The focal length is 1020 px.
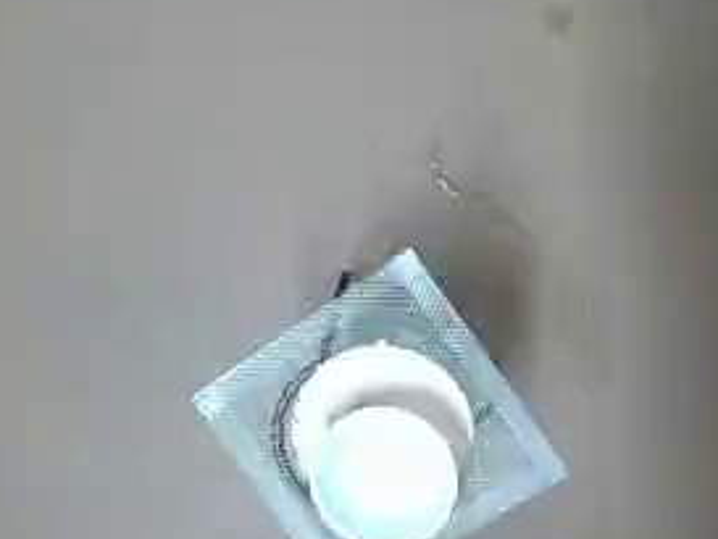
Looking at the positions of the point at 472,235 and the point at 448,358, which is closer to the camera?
the point at 448,358

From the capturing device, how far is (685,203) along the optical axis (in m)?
0.563

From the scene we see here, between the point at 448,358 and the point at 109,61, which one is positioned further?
the point at 109,61

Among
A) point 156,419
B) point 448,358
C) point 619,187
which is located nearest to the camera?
point 448,358

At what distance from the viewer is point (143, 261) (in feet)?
1.995

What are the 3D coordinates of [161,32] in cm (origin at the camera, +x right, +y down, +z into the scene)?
(-10.8, -12.9, 59.2)

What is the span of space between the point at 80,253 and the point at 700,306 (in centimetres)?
35.9

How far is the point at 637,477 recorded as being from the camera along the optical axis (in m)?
0.583

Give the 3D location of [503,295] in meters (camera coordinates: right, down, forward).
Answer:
(0.083, 0.015, 0.582)

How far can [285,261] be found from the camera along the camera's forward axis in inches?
23.49

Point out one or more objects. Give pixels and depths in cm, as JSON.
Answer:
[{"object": "gauze stand", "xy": [387, 479], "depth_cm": 44.5}]

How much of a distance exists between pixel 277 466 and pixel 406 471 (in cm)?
7.0

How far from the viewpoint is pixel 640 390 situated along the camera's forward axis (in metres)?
0.578

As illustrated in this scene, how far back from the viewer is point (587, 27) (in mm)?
559

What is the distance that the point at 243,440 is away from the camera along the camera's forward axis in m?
0.480

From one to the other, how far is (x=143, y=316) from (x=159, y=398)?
0.162 ft

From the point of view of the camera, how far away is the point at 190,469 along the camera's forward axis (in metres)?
0.619

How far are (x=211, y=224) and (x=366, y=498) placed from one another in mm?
216
